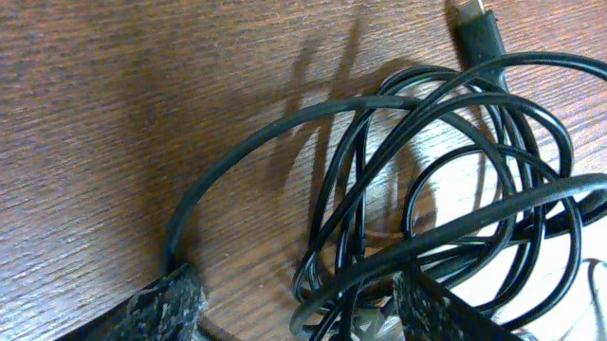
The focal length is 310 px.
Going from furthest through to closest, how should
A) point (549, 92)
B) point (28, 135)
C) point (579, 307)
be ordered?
point (579, 307), point (549, 92), point (28, 135)

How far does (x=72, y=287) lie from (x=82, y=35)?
0.219 ft

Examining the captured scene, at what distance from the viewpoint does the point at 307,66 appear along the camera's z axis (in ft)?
0.325

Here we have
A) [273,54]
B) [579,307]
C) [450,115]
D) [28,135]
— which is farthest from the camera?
[579,307]

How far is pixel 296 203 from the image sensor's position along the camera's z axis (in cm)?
10.8

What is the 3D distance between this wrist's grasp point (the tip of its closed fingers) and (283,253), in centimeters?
1.7

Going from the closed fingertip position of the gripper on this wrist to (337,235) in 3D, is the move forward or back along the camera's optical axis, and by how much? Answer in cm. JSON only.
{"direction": "forward", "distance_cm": 2.3}

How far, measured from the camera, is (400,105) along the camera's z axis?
0.107 metres

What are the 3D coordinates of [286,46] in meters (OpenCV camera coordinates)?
(-0.005, -0.038, 0.095)

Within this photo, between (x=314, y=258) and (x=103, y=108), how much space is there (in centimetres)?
8.1

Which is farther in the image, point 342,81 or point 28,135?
point 342,81

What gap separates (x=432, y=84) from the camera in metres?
0.121

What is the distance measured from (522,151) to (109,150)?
0.495 ft

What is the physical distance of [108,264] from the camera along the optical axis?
8.7cm

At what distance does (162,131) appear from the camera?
3.36 inches

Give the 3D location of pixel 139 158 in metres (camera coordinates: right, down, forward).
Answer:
(-0.045, -0.003, 0.085)

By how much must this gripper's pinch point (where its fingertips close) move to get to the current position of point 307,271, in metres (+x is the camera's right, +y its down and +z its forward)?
(0.002, 0.004, 0.019)

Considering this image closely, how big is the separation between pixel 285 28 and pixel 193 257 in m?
0.076

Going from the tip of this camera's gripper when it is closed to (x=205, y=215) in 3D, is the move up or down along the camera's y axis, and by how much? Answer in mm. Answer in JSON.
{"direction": "up", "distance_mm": 20}

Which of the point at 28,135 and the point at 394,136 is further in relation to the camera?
the point at 394,136

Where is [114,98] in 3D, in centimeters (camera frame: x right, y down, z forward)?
(-4.9, -1.9, 7.9)

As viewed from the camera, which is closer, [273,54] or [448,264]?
[273,54]

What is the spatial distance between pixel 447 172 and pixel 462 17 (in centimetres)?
6.3

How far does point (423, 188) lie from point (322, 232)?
0.168 ft

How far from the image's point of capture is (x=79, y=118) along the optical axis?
7.7 cm

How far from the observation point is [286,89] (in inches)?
3.85

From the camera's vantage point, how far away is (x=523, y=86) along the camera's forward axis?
14.5 cm
